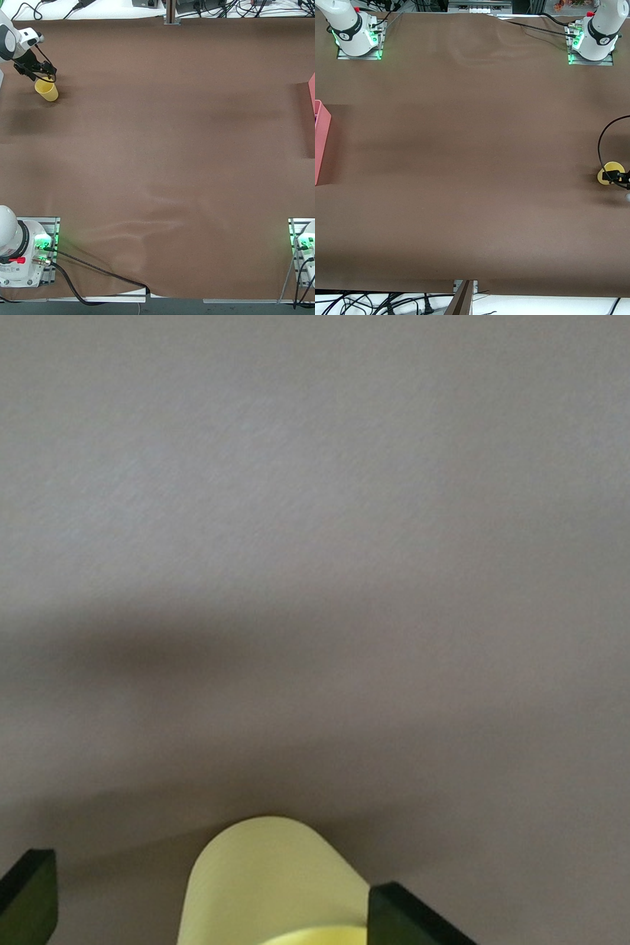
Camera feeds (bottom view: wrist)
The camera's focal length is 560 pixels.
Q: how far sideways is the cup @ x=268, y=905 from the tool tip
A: 13 millimetres to the right
